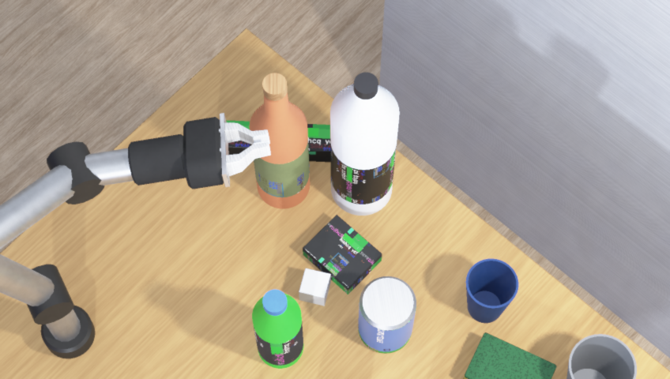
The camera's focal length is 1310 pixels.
> For a 0.04 m opening, is the box at (342, 254) narrow enough?
A: No
B: Yes
A
> Looking at this photo, what's the depth of the cup at (490, 289)?
A: 1.8 m
B: 0.9 m
A
> Tell me the distance between the bottle at (363, 145) and the cup at (490, 289).
A: 0.6 m
B: 0.3 m
B
> In this picture, how far from the camera is the bottle at (363, 145)?
A: 0.9 m
B: 6.0 m
C: 3.2 m
D: 1.7 m
D
